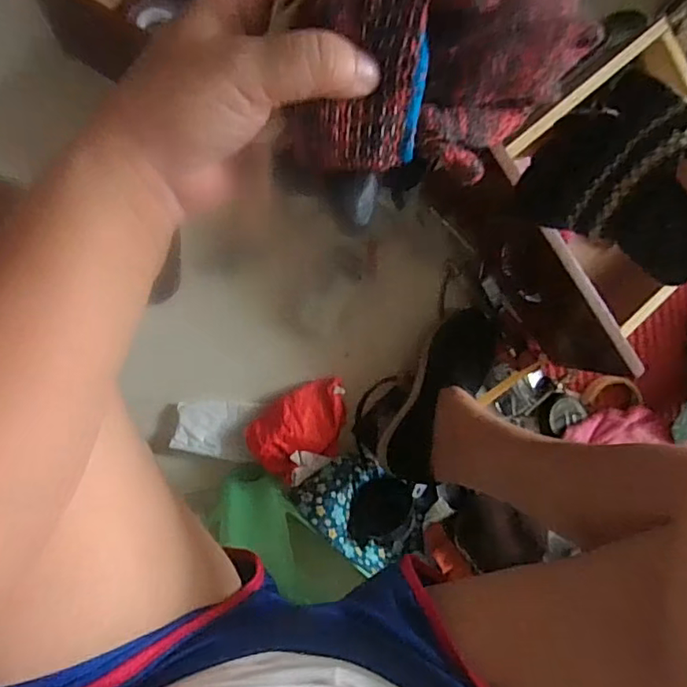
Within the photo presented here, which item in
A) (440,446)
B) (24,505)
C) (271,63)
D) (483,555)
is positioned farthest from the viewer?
(483,555)

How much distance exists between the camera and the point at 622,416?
0.755 m

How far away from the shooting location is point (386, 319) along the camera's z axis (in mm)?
745

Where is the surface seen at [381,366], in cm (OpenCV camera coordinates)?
(5.0, 3.0, 75.1)

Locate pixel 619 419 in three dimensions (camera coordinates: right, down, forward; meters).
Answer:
(0.367, 0.101, 0.753)

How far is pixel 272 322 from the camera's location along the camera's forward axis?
0.737 m

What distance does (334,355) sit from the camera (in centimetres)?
73.5

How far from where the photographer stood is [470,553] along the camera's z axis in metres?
0.696

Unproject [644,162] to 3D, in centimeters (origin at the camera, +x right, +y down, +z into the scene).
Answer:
(17.6, -10.6, 32.8)

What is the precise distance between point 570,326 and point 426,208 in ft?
0.936

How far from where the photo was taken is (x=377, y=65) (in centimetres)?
20.7

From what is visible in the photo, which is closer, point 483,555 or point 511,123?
point 511,123

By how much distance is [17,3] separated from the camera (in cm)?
64.7

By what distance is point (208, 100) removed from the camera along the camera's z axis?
0.620 feet

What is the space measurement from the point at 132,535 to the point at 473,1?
12.00 inches

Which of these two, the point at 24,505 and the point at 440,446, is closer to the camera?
the point at 24,505

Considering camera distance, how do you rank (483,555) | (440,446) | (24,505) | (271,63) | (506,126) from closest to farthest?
(271,63) → (24,505) → (506,126) → (440,446) → (483,555)

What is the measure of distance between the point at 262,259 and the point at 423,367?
0.250 metres

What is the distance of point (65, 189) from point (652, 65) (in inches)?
29.09

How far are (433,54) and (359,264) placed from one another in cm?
51.1

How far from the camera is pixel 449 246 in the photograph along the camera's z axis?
723mm

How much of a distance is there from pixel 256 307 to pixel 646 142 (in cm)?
50.3

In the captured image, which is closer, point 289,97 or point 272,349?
point 289,97
